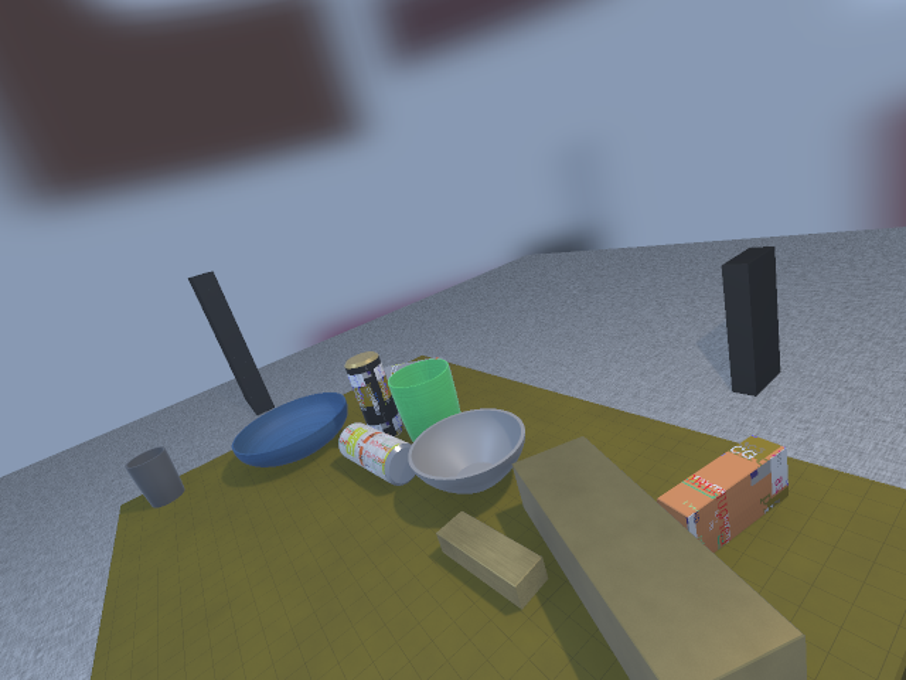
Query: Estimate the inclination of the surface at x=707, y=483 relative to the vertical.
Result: About 90 deg
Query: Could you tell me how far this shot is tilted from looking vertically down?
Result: About 72 deg
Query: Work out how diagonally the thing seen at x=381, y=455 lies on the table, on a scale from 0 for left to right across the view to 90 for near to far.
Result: About 48 deg
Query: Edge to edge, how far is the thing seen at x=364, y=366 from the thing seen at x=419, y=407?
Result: About 3 centimetres
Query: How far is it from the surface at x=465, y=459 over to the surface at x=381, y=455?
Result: About 10 centimetres
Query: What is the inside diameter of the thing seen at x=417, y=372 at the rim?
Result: About 8 centimetres
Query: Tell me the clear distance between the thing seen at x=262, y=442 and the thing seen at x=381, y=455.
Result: About 4 centimetres
